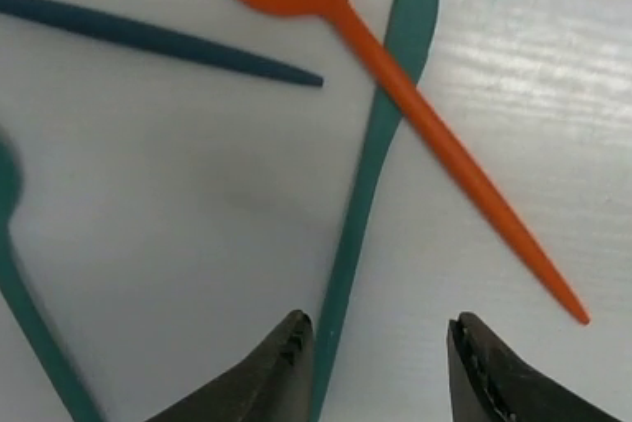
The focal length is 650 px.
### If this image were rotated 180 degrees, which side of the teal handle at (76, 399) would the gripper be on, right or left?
left

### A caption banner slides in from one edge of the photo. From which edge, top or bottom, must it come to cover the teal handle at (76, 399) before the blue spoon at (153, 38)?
bottom

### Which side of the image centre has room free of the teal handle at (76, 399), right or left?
right

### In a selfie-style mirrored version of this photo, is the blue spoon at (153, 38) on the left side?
no

